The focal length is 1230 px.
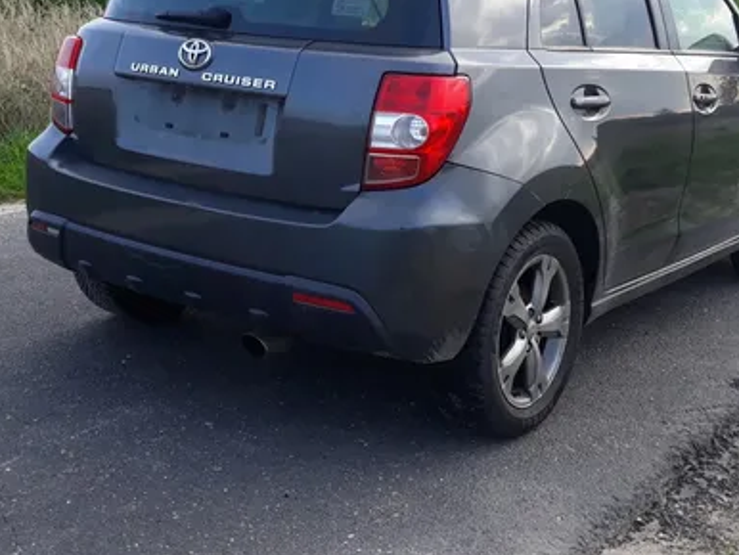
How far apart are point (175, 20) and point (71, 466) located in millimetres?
1571

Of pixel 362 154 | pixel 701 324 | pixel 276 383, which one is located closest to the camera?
pixel 362 154

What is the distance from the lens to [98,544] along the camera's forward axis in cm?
347

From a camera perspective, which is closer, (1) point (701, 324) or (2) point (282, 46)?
(2) point (282, 46)

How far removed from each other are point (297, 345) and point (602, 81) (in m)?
1.65

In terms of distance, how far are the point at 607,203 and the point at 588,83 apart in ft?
1.50

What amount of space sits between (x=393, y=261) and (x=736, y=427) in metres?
1.72

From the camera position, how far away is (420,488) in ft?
13.0

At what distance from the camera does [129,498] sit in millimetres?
3743

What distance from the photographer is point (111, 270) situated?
14.2ft

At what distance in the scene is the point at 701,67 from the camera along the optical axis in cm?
541

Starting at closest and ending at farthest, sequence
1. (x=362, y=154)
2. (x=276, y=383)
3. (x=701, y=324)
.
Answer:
(x=362, y=154)
(x=276, y=383)
(x=701, y=324)

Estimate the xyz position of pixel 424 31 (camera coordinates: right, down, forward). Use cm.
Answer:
(18, -79, 389)

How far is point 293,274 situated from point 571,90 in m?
1.27

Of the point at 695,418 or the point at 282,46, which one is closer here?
the point at 282,46

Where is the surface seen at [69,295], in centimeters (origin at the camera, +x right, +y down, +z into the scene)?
(-139, 8, 566)

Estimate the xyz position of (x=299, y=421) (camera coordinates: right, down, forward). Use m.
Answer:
(-0.25, 0.51, 4.40)

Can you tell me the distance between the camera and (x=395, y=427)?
440 centimetres

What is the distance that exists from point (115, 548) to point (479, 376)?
1.35m

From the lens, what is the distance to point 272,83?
3.90 m

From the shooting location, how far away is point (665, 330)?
5.83 m

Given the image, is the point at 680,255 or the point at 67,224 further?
the point at 680,255

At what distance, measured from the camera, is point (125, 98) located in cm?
429
